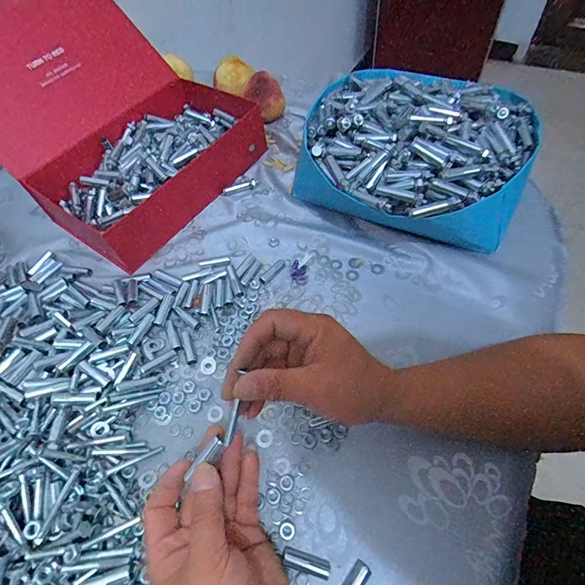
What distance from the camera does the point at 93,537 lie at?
0.305m

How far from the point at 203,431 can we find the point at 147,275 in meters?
0.211

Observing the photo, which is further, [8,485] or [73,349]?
[73,349]

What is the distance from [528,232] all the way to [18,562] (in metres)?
0.628

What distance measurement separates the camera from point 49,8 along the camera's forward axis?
523 millimetres

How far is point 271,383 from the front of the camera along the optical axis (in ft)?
0.868

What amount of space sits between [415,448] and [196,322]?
266mm

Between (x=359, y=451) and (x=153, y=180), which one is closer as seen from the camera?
(x=359, y=451)

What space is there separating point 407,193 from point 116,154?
413mm

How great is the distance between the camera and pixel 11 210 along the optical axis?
0.568 metres

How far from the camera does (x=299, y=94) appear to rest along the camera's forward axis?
0.698m

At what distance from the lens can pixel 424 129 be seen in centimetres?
41.0

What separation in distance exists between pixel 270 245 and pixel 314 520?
0.316m

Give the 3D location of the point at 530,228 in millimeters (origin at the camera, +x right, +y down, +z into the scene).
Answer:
(315, -85, 482)

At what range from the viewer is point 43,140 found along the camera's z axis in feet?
1.655

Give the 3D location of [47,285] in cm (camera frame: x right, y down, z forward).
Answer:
(-31.4, -0.9, 46.7)

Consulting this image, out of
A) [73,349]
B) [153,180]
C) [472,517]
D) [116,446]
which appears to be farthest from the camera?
[153,180]

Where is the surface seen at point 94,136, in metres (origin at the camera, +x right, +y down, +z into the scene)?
(-0.295, -0.231, 0.543)

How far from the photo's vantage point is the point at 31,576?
0.288 meters

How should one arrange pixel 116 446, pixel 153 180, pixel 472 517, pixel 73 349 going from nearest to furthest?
pixel 472 517 → pixel 116 446 → pixel 73 349 → pixel 153 180

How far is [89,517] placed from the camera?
1.028 ft

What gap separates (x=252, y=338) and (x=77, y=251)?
0.369 metres

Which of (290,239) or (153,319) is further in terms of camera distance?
(290,239)
